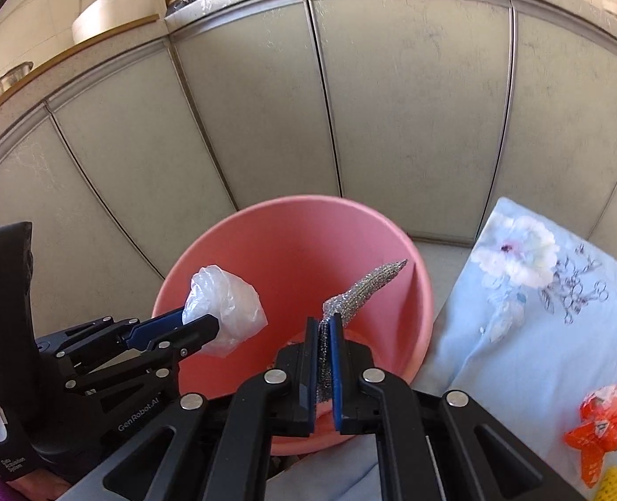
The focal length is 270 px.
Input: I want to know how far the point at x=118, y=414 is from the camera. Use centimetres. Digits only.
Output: 7.0
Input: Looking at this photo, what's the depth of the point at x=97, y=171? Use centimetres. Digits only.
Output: 41.7
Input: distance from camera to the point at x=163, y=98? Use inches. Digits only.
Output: 20.8
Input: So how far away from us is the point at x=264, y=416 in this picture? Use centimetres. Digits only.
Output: 6.1
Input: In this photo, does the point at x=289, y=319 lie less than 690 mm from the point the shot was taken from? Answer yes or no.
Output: Yes
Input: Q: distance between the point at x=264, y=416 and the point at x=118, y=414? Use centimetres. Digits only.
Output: 6.5
